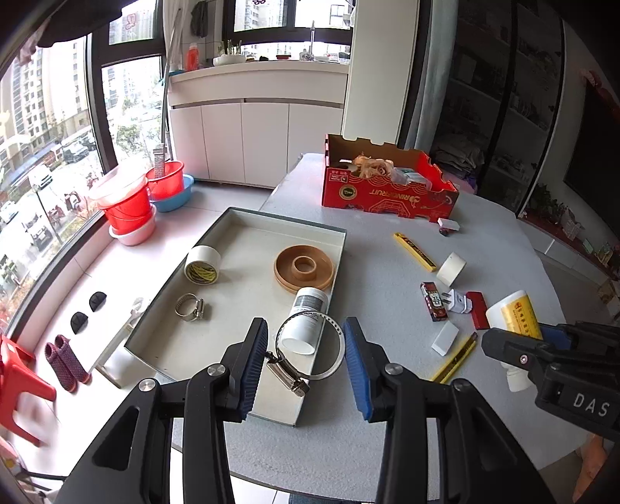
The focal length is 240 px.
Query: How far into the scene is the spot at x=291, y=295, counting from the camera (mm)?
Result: 310 millimetres
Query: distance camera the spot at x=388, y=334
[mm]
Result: 281 millimetres
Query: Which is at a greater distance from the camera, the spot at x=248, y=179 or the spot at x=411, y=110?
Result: The spot at x=248, y=179
